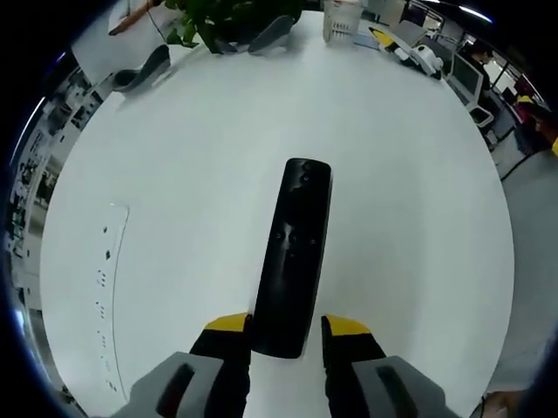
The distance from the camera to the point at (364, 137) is 16.7 cm.
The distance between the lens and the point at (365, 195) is 14.8 cm.
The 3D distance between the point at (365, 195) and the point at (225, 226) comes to 12.0 cm.
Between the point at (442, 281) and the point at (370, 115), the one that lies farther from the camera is the point at (370, 115).
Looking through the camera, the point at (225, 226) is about 14.1 cm away.
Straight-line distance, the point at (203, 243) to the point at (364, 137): 18.6 cm.
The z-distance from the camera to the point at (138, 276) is 12.8 cm.
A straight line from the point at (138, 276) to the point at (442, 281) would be 29.2 cm long.
